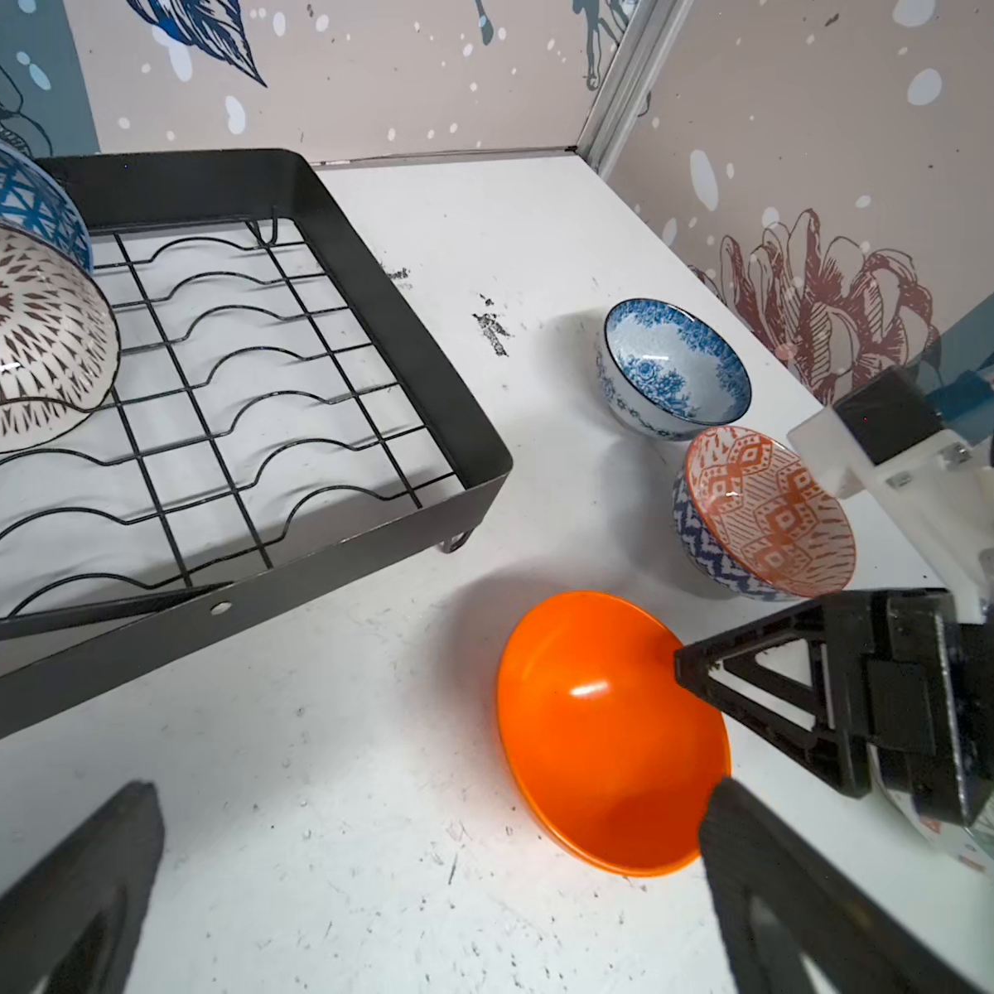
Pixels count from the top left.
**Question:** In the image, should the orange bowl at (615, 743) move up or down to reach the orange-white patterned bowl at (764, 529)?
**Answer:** up

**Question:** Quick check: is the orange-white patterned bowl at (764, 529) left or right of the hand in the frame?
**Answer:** right

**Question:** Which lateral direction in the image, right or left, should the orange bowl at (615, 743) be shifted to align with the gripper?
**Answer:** left

